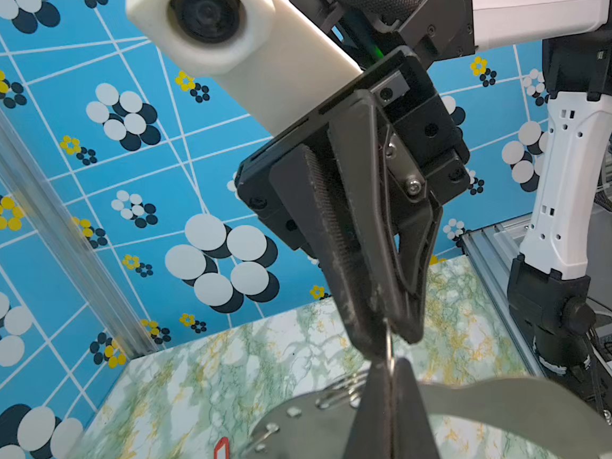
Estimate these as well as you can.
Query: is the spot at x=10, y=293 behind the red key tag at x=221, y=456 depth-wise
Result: yes
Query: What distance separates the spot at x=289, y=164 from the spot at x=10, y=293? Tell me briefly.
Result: Straight line: 72.0 centimeters.
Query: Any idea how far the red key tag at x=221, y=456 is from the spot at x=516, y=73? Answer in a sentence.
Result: It comes to 73.4 centimeters.
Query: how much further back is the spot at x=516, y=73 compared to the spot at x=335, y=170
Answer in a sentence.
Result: My estimate is 42.1 centimeters.
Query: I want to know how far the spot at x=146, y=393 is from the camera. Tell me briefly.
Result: Close to 75.5 centimeters.
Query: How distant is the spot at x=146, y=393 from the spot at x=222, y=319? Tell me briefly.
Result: Close to 17.2 centimeters.
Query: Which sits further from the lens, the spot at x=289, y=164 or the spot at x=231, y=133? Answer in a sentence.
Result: That's the spot at x=231, y=133.
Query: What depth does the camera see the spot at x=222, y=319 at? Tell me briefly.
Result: Estimated at 86.9 centimeters.
